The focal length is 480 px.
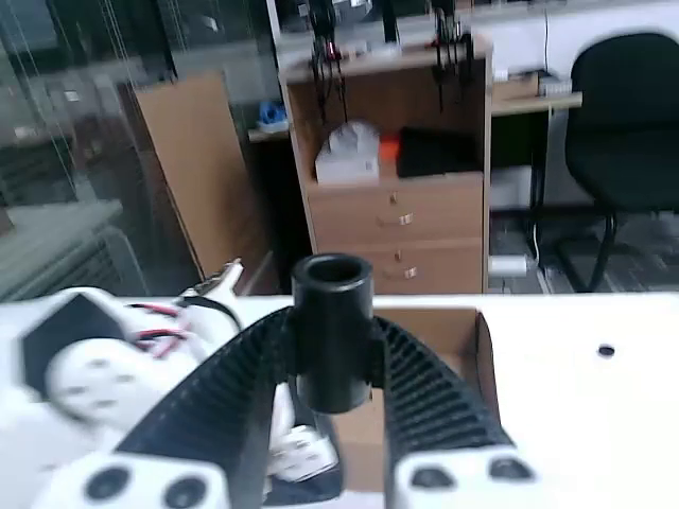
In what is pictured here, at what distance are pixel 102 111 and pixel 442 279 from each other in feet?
3.57

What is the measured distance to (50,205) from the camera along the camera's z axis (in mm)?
1023

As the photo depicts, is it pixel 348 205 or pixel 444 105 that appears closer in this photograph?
pixel 348 205

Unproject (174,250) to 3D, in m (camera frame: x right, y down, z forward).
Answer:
(-0.531, -0.012, 1.460)

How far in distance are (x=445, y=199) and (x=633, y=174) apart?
1006 mm

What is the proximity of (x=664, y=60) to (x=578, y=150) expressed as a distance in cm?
45.2

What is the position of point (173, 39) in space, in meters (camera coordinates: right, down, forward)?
(-0.562, -0.690, 1.539)

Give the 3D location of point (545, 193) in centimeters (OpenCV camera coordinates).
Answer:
(97.1, -30.2, 236.2)

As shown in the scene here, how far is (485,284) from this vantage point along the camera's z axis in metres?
1.56

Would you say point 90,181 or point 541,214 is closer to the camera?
point 90,181

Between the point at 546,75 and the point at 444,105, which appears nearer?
the point at 444,105

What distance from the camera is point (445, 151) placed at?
158.3 cm

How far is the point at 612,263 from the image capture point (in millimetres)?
2202

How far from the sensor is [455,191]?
140.8cm

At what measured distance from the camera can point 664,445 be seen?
42.3 centimetres

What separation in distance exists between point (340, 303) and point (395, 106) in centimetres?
175.7

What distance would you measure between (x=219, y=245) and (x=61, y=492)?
1.66 m

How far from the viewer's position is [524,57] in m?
2.22

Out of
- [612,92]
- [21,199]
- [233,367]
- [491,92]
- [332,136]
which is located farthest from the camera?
[612,92]

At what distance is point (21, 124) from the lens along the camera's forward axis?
95.4cm

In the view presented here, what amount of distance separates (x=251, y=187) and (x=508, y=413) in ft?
5.67

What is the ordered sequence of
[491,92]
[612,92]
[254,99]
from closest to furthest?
1. [491,92]
2. [612,92]
3. [254,99]

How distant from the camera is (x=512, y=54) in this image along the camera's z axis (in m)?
2.23
